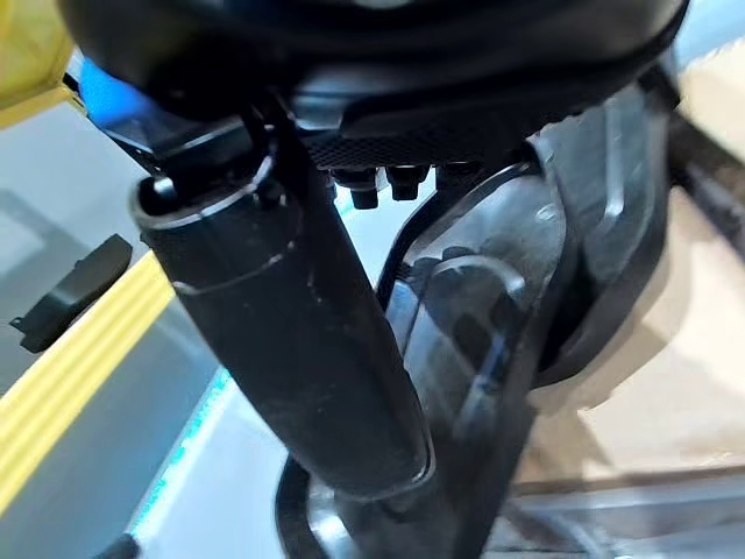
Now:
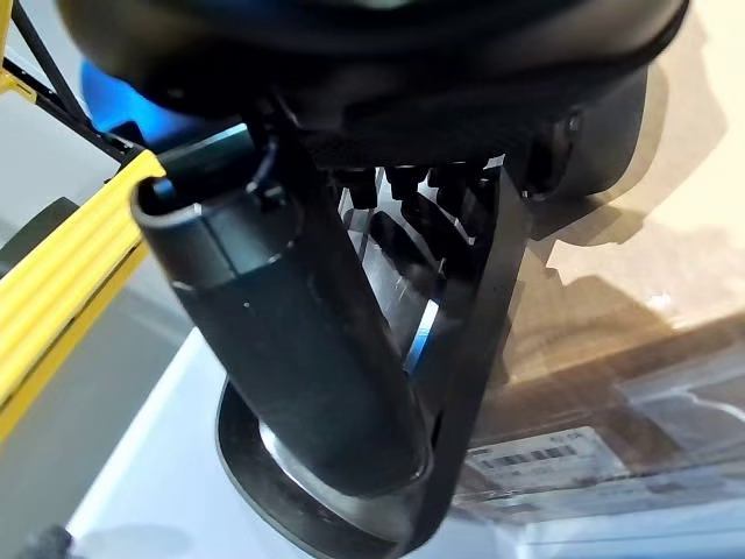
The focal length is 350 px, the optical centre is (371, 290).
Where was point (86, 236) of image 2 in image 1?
[137, 292]
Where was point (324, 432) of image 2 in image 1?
on the gripper
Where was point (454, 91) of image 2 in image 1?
on the gripper
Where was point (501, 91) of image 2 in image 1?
on the gripper
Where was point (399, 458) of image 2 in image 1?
on the gripper
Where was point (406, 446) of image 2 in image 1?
on the gripper
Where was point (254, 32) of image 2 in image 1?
on the gripper
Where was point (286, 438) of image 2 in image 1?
on the gripper
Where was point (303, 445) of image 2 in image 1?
on the gripper
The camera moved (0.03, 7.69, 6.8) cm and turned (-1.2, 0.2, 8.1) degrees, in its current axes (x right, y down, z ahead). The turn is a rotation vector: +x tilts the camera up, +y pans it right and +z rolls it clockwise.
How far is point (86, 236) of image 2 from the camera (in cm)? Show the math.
Same point in image 1: (137, 292)
Lens distortion: small
Corrected for the turn = (137, 292) rotated by (1.2, -0.2, -8.1) degrees = (138, 318)
Disparity in y = 318 − 236 = 82 px
Pixels from centre = 318 − 290 = 28 px
Depth = (focal length × move down − pixels from centre × move ahead) ÷ disparity = (350 × 7.69 − 28 × 6.8) ÷ 82 = (2691.5 − 190.4) ÷ 82 = 2501.1 ÷ 82 = 30.5 cm
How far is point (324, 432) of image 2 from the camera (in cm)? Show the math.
Same point in image 1: it moves with the camera, so can't triangulate
Estimated depth ≈ 6.9 cm
